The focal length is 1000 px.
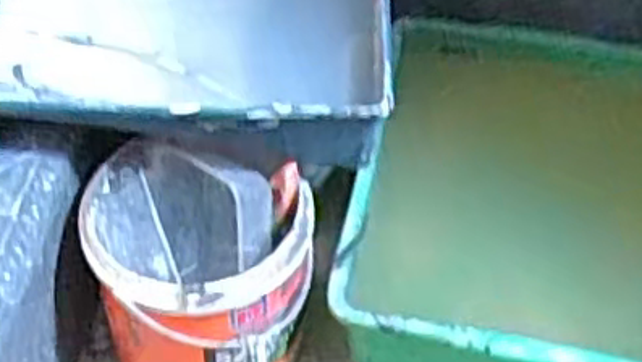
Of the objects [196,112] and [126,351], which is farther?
[126,351]

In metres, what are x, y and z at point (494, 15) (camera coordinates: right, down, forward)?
(0.184, -0.177, 1.071)

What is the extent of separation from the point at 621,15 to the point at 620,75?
67 millimetres

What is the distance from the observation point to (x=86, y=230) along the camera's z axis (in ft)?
2.609

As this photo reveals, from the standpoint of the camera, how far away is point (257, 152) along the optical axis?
80.4cm

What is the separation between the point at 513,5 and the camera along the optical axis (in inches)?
42.00

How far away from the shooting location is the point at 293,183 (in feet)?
2.677

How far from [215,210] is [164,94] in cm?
14.6

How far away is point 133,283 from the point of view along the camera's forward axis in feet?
2.460

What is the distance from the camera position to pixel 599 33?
42.24 inches

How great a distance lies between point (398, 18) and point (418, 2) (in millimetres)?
28

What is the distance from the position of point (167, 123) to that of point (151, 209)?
0.278 ft

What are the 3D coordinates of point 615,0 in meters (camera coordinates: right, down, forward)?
(0.304, -0.188, 1.052)

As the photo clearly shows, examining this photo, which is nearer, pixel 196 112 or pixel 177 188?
pixel 196 112

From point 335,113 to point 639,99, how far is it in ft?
1.402

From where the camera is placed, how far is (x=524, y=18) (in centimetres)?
107.2

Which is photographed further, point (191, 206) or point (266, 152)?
point (191, 206)

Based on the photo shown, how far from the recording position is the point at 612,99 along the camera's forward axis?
105.4cm

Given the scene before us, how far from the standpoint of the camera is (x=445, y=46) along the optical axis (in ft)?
3.493

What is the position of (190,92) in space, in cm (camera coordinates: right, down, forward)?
(-10.8, -7.3, 81.3)

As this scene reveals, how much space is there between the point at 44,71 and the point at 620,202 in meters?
0.608
